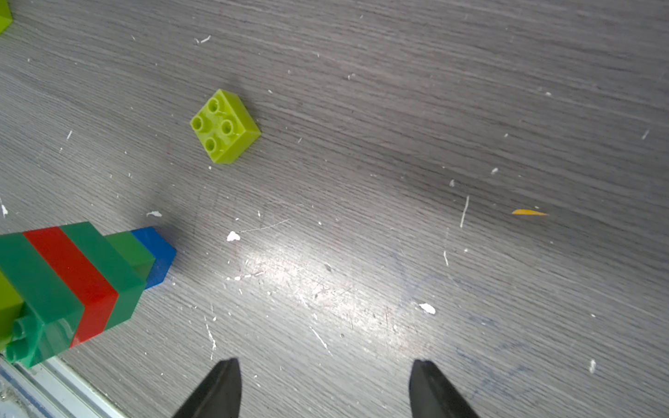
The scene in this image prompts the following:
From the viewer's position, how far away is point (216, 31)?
21.4 cm

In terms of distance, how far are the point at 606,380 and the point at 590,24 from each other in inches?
6.36

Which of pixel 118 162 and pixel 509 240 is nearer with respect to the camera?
pixel 509 240

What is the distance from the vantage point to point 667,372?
150mm

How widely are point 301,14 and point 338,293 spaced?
167 mm

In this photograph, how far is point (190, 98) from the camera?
8.99 inches

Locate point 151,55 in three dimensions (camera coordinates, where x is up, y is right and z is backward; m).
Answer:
(0.111, -0.142, -0.237)

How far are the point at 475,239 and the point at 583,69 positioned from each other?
9.1cm

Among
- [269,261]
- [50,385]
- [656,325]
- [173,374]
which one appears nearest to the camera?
[656,325]

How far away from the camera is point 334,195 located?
0.648ft

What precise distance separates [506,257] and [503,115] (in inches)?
2.75

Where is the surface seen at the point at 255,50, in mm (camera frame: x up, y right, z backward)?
(100, -53, -206)

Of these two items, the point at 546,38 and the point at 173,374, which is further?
the point at 173,374

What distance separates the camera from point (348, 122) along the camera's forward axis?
0.189 meters

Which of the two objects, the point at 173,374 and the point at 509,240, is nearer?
the point at 509,240

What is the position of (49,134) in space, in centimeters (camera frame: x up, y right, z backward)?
(6.6, -27.0, -29.0)

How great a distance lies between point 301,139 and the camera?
0.660 feet

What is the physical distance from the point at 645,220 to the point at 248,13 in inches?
9.67

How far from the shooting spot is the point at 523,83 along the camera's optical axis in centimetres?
15.6

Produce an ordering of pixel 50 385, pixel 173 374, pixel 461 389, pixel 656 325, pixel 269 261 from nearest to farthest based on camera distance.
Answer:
pixel 656 325
pixel 461 389
pixel 269 261
pixel 173 374
pixel 50 385

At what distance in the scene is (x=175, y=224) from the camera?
0.247 m

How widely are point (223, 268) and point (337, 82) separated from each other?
0.150 meters

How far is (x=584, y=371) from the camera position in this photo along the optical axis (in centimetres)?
16.1
